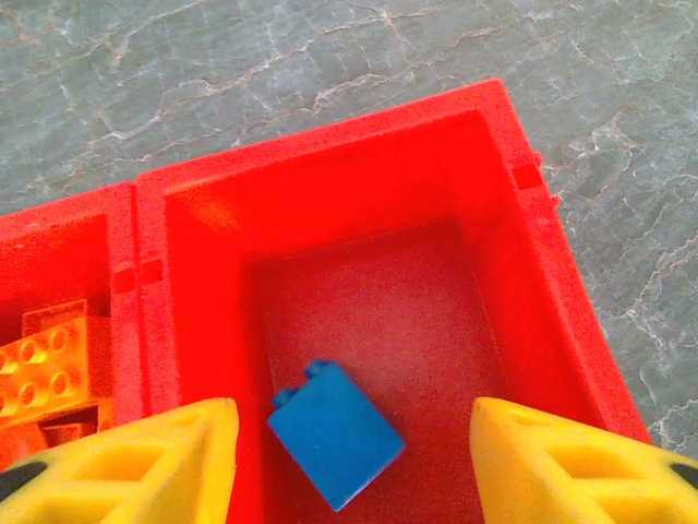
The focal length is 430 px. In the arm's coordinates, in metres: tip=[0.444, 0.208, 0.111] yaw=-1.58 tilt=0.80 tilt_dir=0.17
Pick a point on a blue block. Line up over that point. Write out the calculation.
Blue block: at (336, 433)
Spot straight below the gripper: (384, 413)
Error right in the picture ≈ -0.017 m
Error up in the picture ≈ -0.006 m
Picture right, in the arm's axes = (cos(yaw), sin(yaw)) = (cos(-1.58), sin(-1.58)) = (-0.009, -1.000)
Picture up, in the arm's axes = (-sin(yaw), cos(yaw)) = (1.000, -0.009)
Move = error right · picture right + error up · picture up = -0.017 · (-0.009, -1.000) + (-0.006) · (1.000, -0.009) = (-0.006, 0.017) m
New position = tip + move = (0.444, 0.208) + (-0.006, 0.017) = (0.438, 0.225) m
Distance to move = √((-0.006)² + 0.017²) = 0.018 m
Lined up to begin with (within 0.02 m)? 0.018 < 0.02, so yes
